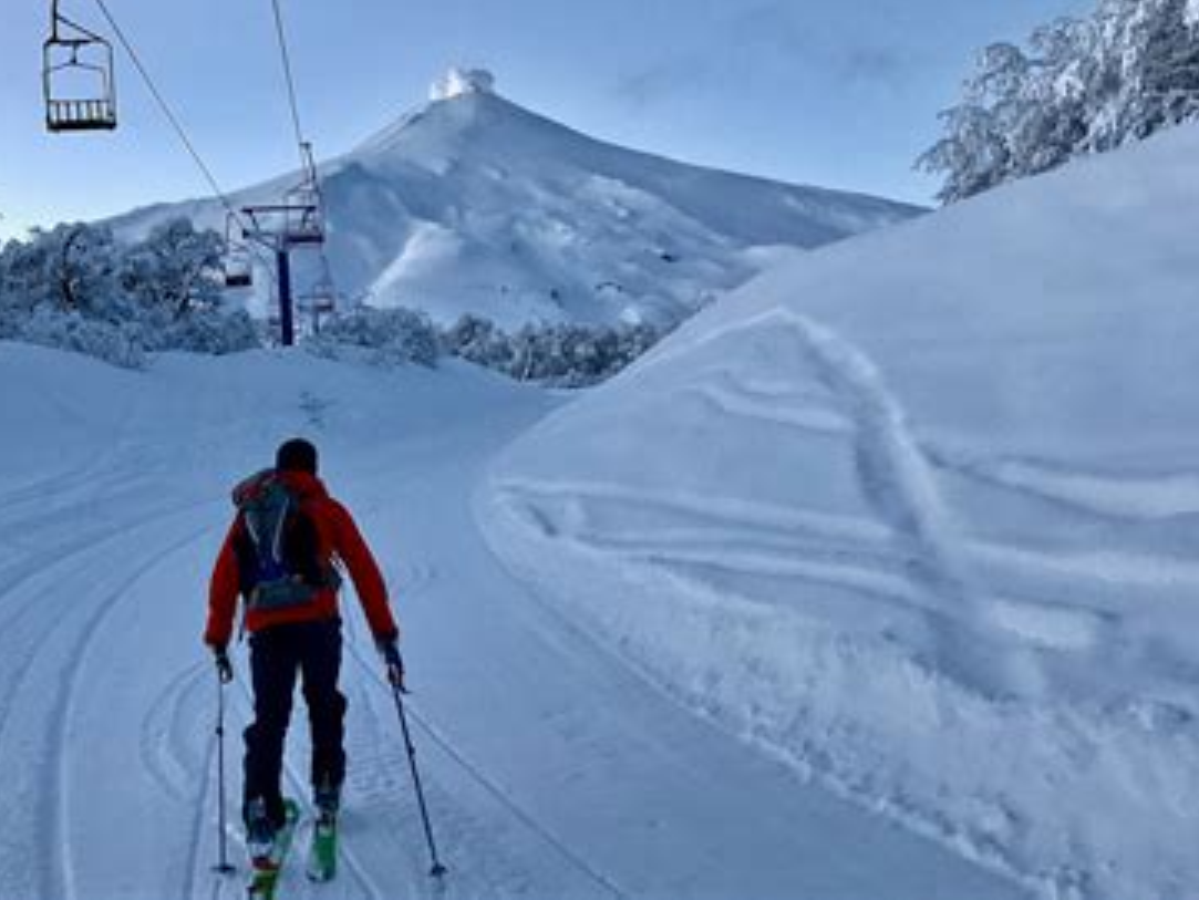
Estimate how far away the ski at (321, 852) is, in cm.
433.2
